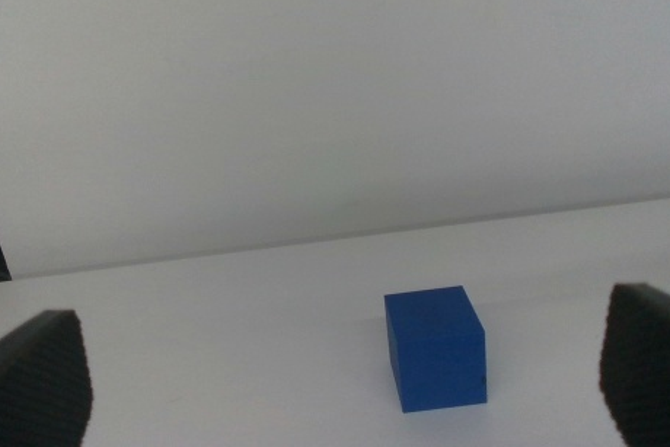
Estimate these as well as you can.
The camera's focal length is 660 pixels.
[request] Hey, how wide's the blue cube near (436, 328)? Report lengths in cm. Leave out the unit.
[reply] 5.3
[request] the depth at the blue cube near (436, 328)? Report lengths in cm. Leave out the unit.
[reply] 37.6
